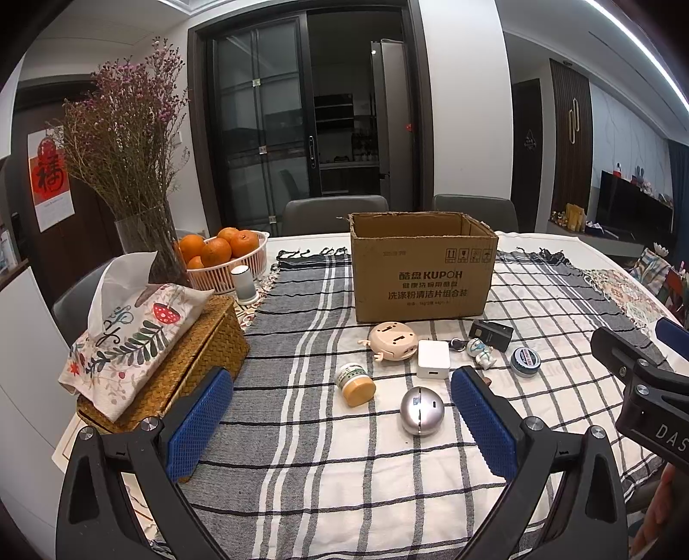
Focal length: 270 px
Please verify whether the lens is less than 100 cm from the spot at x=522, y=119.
Nope.
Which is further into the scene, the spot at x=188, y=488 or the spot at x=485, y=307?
The spot at x=485, y=307.
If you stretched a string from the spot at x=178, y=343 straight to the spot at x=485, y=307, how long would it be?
Around 50.9 cm.
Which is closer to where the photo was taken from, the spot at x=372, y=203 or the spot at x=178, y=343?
The spot at x=178, y=343.
